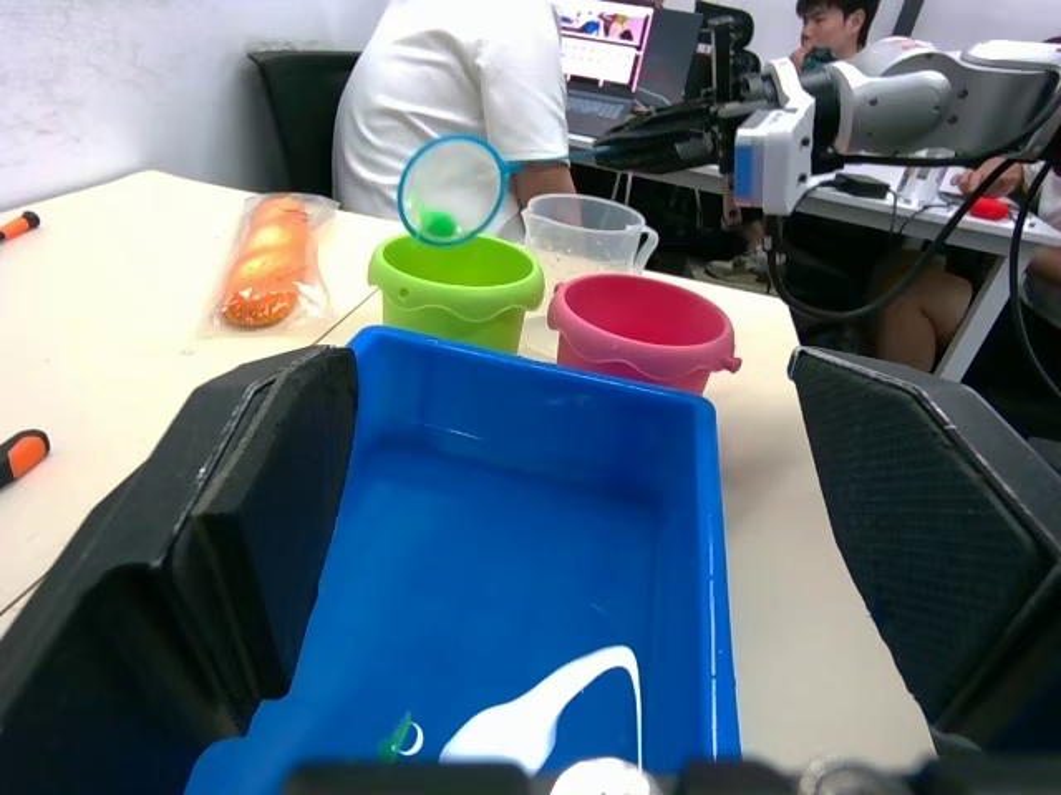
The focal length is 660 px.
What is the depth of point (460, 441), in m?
0.374
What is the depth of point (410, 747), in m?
0.234
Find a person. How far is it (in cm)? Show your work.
Location: (456, 103)
Opposite edges: (335, 120), (566, 120)
Size in the image = 566 − 335 = 231 px
Physical size ≈ 34.3 cm
Depth = focal length × physical size ÷ size in the image = 660 × 34.3 ÷ 231 = 98.0 cm
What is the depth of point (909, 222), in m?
1.147
